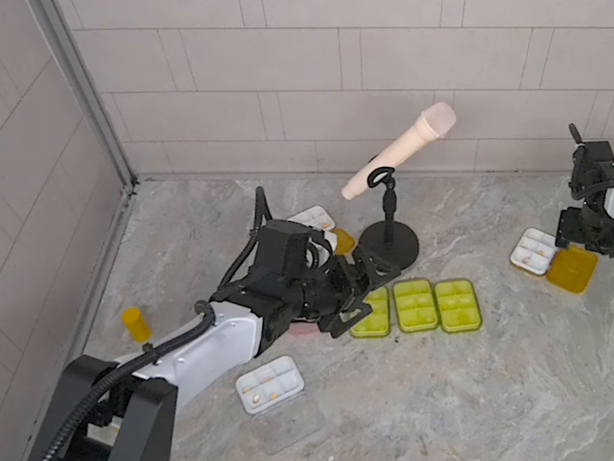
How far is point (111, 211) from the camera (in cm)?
120.7
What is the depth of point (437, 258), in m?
1.10
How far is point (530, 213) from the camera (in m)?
1.18
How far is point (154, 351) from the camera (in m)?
0.51
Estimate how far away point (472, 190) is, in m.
1.21
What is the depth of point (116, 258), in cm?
108.6
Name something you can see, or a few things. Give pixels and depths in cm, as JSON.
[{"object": "clear pillbox white tray", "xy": [259, 387], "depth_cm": 91.3}, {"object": "black microphone stand", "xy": [398, 243], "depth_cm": 111.3}, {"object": "beige microphone", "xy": [435, 120], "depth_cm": 86.5}]
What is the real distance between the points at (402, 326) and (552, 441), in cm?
28.8
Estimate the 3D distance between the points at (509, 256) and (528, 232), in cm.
6.3
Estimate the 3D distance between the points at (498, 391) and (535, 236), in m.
0.32
